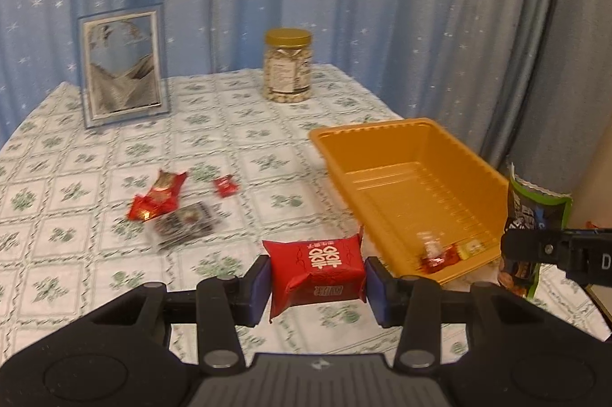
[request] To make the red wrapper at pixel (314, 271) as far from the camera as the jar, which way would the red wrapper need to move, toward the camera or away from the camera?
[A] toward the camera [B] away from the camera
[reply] B
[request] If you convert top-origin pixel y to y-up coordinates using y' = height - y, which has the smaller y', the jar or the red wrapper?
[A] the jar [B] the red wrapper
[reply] B
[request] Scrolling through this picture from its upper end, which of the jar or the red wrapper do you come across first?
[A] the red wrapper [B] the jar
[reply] B
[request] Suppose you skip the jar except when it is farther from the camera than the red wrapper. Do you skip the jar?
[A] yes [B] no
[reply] B
